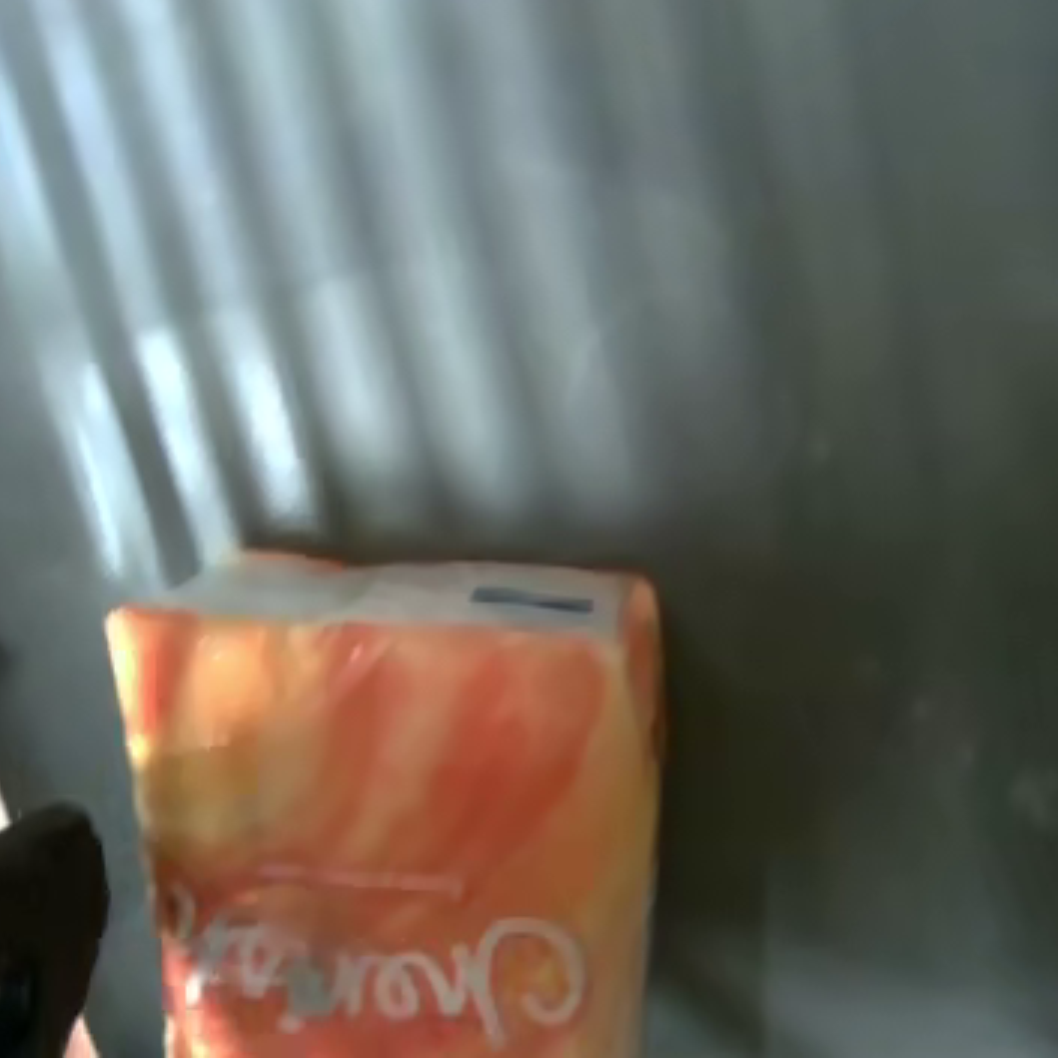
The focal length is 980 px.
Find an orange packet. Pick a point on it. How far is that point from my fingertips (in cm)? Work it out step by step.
Where the fingertips would meet: pixel (586, 865), depth: about 9.5 cm
Orange packet: pixel (391, 714), depth: about 8.6 cm
Ahead = object depth - fingertip depth = 8.6 - 9.5 = -0.9 cm
Right of the fingertips: about -1.7 cm
Down from the fingertips: about -1.7 cm
Straight-line distance = sqrt(ahead^2 + right^2 + down^2) = sqrt((-0.9)^2 + (-1.7)^2 + (-1.7)^2) = 2.6 cm
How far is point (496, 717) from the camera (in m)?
0.09
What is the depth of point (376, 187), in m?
0.10
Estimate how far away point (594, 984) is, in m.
0.09
